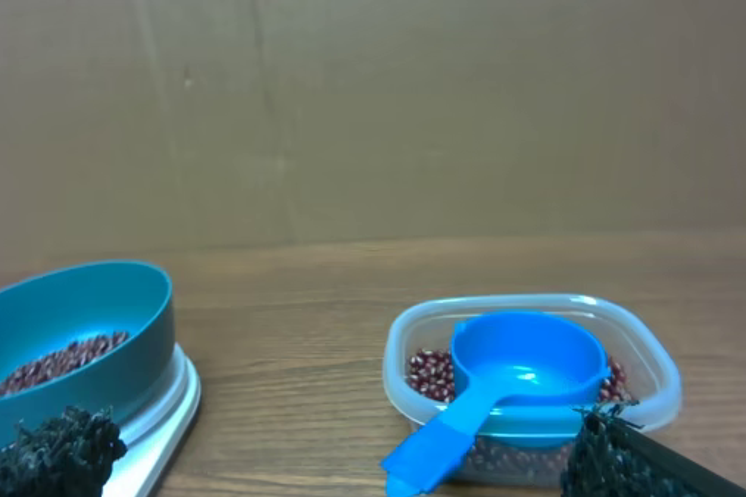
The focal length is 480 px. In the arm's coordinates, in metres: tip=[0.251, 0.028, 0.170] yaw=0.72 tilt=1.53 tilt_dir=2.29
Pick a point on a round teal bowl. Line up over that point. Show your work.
Round teal bowl: at (108, 296)
Spot straight below the gripper: below the image
Error right in the image: about -0.211 m
Error up in the image: about 0.273 m
Image right, in the arm's axes = (cos(yaw), sin(yaw)) = (cos(0.72), sin(0.72)) = (0.752, 0.659)
Image up, in the arm's axes = (-sin(yaw), cos(yaw)) = (-0.659, 0.752)
Move = error right * image right + error up * image up = -0.211 * (0.752, 0.659) + 0.273 * (-0.659, 0.752) = (-0.339, 0.066) m
New position = tip + move = (0.251, 0.028) + (-0.339, 0.066) = (-0.088, 0.094) m
Length of the move = sqrt((-0.339)^2 + 0.066^2) = 0.345 m
Lined up to begin with (within 0.02 m)? 0.345 >= 0.02, so no
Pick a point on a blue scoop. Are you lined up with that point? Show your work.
Blue scoop: at (530, 360)
Spot straight below the gripper: below the image
Error right in the image: about 0.110 m
Error up in the image: about 0.187 m
Image right, in the arm's axes = (cos(yaw), sin(yaw)) = (cos(0.72), sin(0.72)) = (0.752, 0.659)
Image up, in the arm's axes = (-sin(yaw), cos(yaw)) = (-0.659, 0.752)
Move = error right * image right + error up * image up = 0.110 * (0.752, 0.659) + 0.187 * (-0.659, 0.752) = (-0.041, 0.213) m
New position = tip + move = (0.251, 0.028) + (-0.041, 0.213) = (0.210, 0.241) m
Length of the move = sqrt((-0.041)^2 + 0.213^2) = 0.217 m
Lined up (within 0.02 m)? 0.217 >= 0.02, so no
